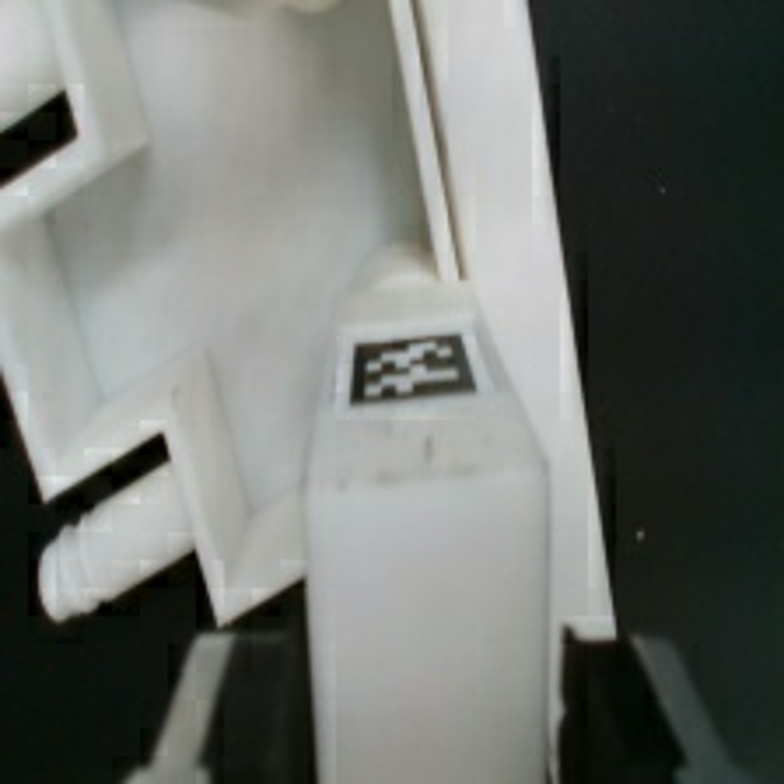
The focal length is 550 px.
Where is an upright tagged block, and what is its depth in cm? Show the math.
Pixel: (428, 544)
Opposite edges: (309, 523), (547, 523)
Apparent size = 547 - 309 = 238 px
Actual size ≈ 3.0 cm
Depth = focal length * actual size / apparent size = 550 * 3.0 / 238 = 6.9 cm
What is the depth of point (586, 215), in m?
0.153
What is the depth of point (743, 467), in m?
0.168
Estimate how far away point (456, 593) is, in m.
0.070
